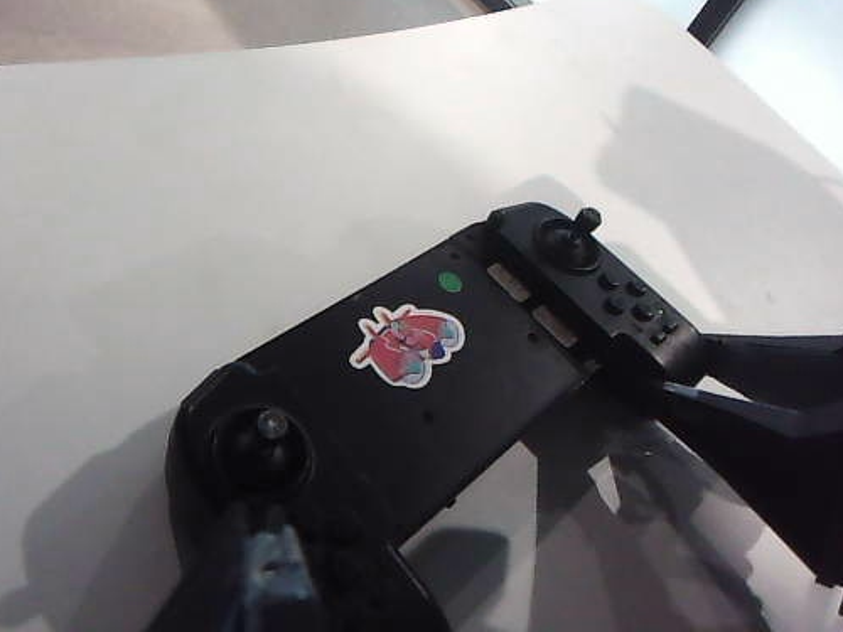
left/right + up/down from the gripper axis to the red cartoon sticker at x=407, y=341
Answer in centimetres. It's 3.9 centimetres to the right and 10.2 centimetres down.
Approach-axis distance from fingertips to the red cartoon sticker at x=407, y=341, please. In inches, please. 6.8 inches ahead.
